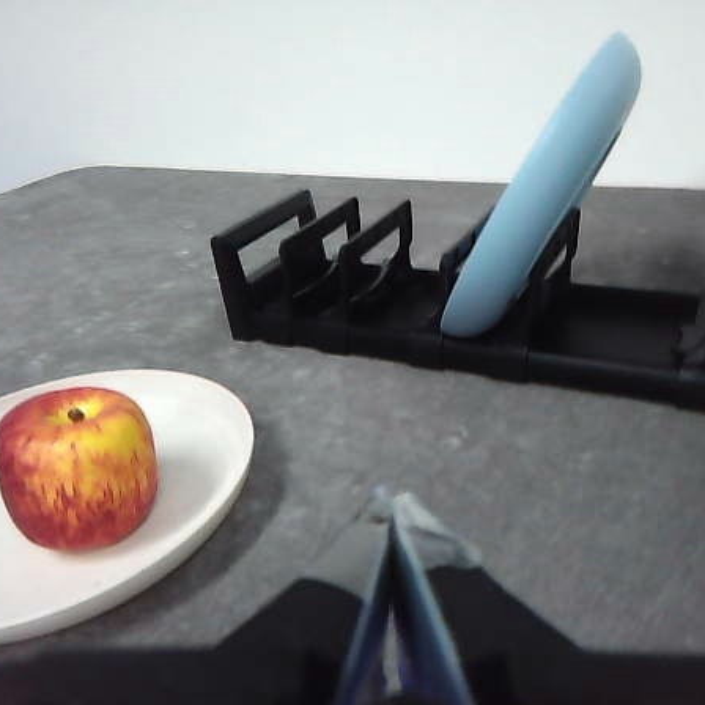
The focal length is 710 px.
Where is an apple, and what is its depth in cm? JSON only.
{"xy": [74, 457], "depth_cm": 30.6}
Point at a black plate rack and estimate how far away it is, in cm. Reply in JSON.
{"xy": [652, 345], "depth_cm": 45.4}
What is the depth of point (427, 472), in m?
0.372
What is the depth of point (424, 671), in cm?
9.5
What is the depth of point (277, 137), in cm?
89.3
